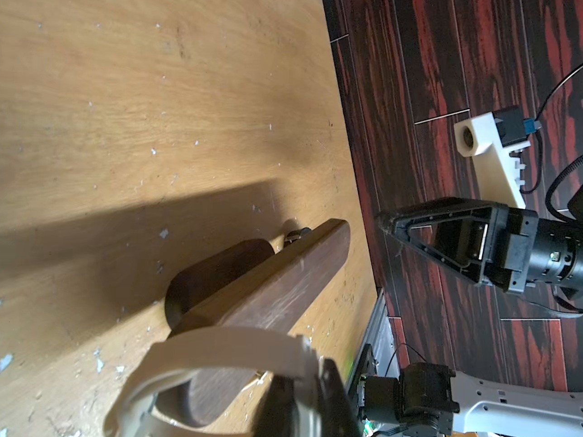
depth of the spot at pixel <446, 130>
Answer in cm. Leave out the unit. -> 65.0
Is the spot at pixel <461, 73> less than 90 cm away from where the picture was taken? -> Yes.
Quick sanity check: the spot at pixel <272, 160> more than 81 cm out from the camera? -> No.
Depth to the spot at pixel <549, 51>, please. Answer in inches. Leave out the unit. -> 21.6
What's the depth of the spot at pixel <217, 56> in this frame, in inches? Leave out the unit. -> 12.2
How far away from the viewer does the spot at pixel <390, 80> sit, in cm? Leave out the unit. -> 67.3
